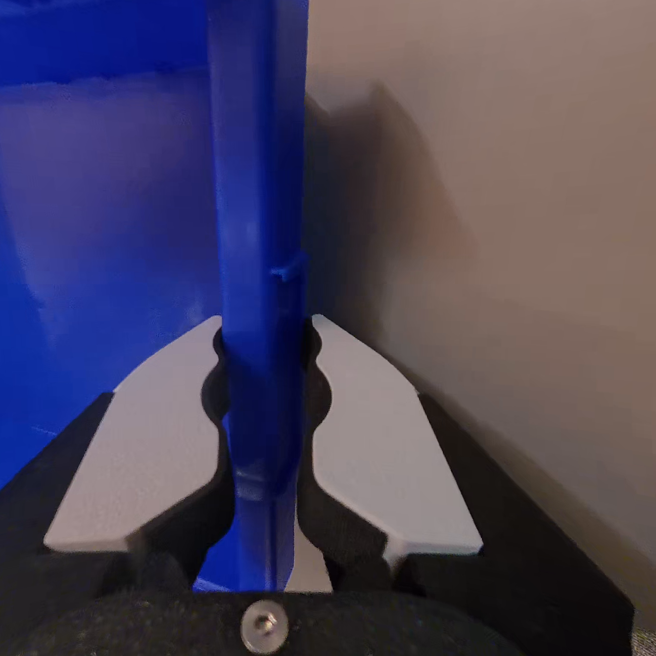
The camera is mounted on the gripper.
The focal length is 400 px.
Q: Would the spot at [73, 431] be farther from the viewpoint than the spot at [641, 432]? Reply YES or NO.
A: NO
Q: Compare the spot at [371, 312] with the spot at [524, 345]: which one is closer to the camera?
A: The spot at [524, 345]
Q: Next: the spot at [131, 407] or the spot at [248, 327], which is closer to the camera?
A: The spot at [131, 407]
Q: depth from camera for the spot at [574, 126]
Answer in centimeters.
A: 9.8 cm
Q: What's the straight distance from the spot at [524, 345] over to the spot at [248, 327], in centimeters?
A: 7.4 cm
